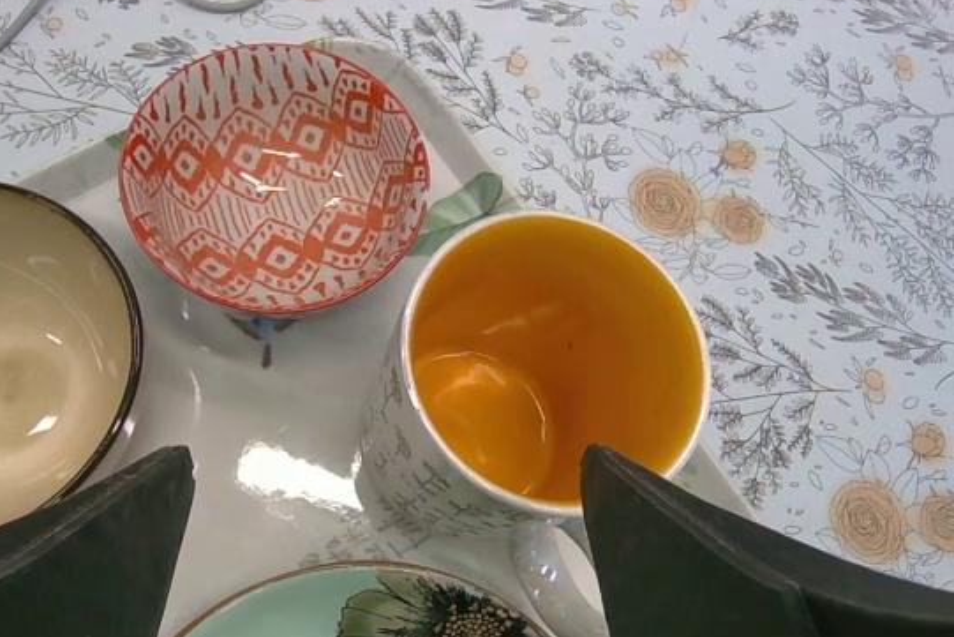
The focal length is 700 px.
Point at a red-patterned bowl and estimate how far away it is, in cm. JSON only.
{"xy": [274, 168], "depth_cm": 31.2}
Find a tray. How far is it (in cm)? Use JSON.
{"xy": [270, 433], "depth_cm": 29.3}
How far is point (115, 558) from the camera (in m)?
0.108
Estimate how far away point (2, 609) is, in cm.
7.7
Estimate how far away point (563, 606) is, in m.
0.248
